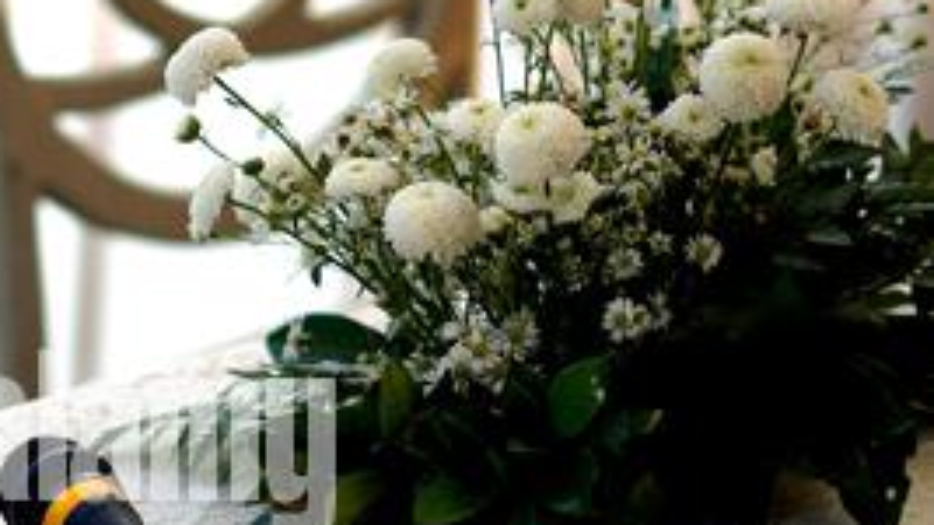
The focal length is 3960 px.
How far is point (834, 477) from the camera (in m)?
2.196
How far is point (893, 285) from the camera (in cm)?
229.1
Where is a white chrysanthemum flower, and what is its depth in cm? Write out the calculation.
Position in the image: (432, 222)
Endpoints: (383, 222), (477, 225)
Span in pixels = √((477 - 383)² + (225 - 222)²) = 94 px
Physical span ≈ 5.0 cm
Depth = focal length × physical span / span in pixels = 3960 × 5.0 / 94 = 210.6 cm
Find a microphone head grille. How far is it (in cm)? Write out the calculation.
Position in the image: (43, 481)
Endpoints: (5, 519), (82, 446)
Span in pixels = √((82 - 5)² + (519 - 446)²) = 106 px
Physical span ≈ 5.8 cm
Depth = focal length × physical span / span in pixels = 3960 × 5.8 / 106 = 216.7 cm
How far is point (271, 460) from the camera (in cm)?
219.8
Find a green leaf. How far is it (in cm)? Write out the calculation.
Position in the image: (323, 341)
Endpoints: (267, 344), (386, 341)
Span in pixels = √((386 - 267)² + (344 - 341)²) = 119 px
Physical span ≈ 6.8 cm
Depth = focal length × physical span / span in pixels = 3960 × 6.8 / 119 = 226.3 cm
